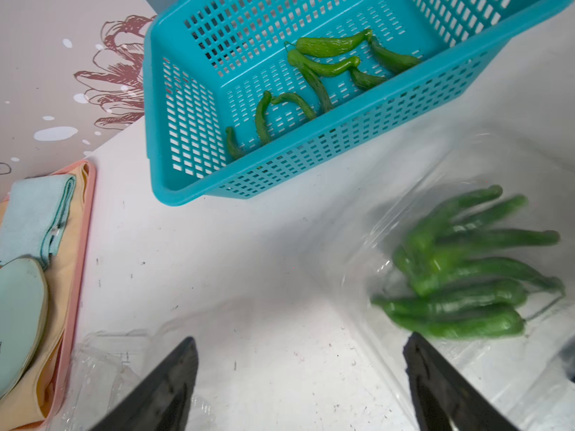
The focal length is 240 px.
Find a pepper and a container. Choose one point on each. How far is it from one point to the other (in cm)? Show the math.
Pepper: pixel (317, 47), depth ≈ 31.4 cm
Container: pixel (509, 367), depth ≈ 18.5 cm
Gap in the image plane ≈ 34.1 cm
Depth gap = 31.4 − 18.5 = 12.9 cm
Distance = √(gap in the image plane² + depth gap²) = √(34.1² + 12.9²) = 36.5 cm
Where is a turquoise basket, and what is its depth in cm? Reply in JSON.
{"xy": [215, 52], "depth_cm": 34.7}
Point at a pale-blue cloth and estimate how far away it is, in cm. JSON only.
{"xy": [32, 228], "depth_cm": 41.8}
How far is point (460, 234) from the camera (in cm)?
20.6
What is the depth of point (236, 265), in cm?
28.7
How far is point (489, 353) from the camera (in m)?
0.19
